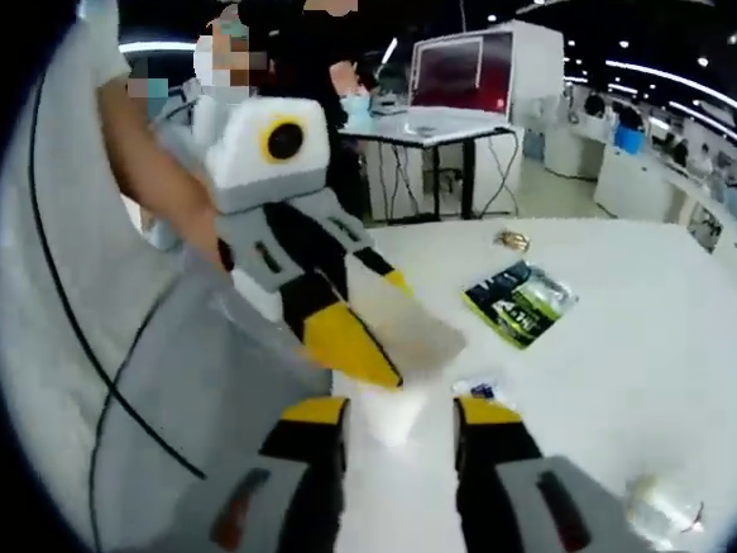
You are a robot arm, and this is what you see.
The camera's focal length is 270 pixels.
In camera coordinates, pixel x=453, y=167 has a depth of 2083 millimetres.
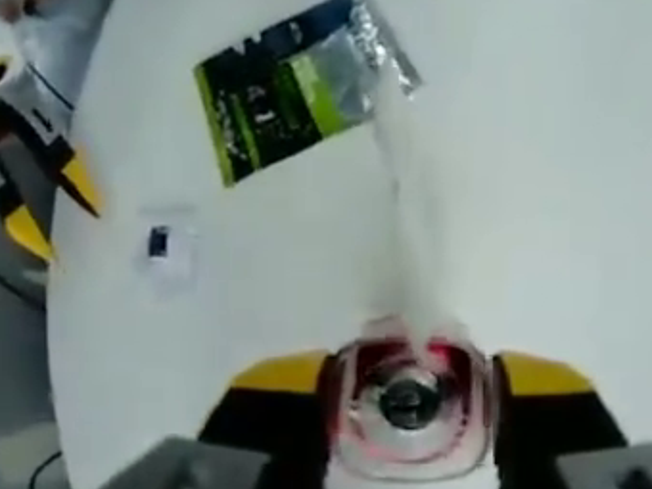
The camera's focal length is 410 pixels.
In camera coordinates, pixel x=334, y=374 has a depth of 98 millimetres.
